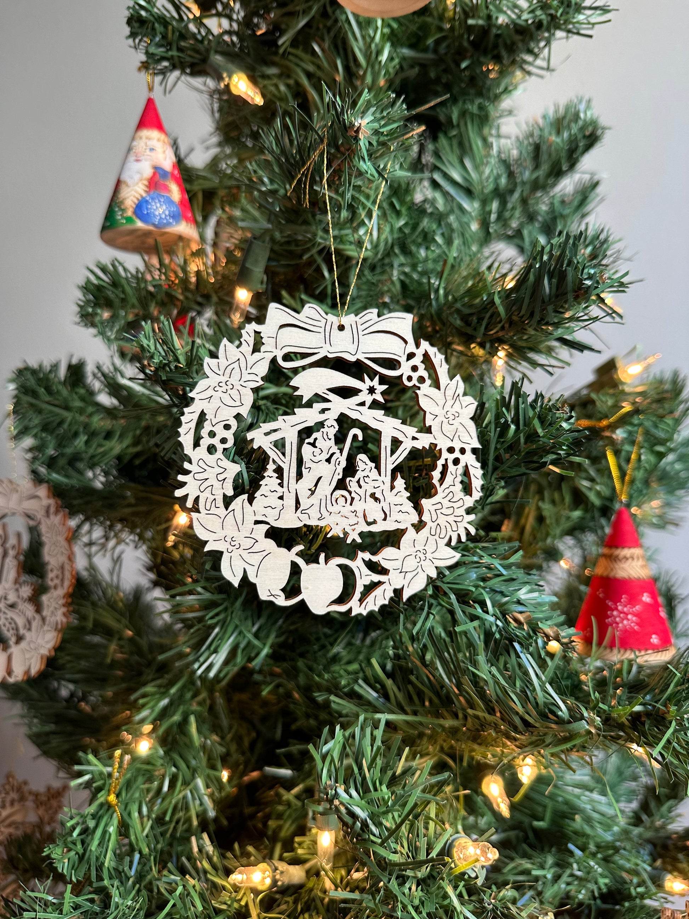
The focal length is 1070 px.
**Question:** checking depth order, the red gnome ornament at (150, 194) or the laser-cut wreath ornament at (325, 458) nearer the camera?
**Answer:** The laser-cut wreath ornament.

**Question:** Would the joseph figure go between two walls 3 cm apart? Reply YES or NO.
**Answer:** YES.

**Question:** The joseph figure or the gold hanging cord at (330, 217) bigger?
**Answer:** The gold hanging cord.

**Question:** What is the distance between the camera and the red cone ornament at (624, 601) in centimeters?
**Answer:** 35.0 cm.

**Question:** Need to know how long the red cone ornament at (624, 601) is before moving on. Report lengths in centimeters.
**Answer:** 4.9 cm.

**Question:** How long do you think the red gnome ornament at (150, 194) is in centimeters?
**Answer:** 5.6 cm.

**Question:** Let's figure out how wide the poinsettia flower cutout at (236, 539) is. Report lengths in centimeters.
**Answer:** 2.3 cm.

